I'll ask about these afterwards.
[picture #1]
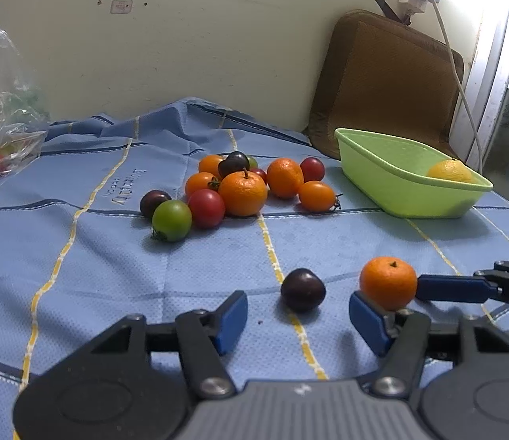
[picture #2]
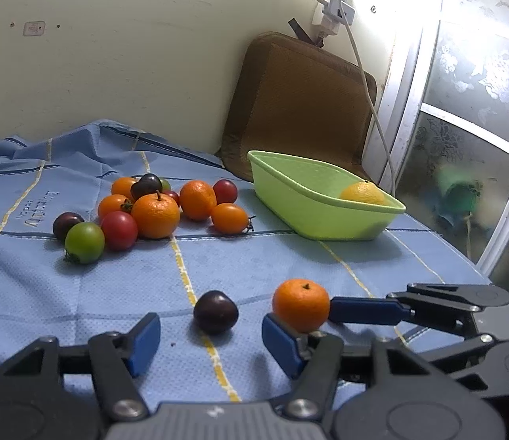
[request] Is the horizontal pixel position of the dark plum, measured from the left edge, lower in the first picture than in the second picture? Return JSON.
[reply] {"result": "no"}
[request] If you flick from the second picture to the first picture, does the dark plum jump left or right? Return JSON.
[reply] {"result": "right"}
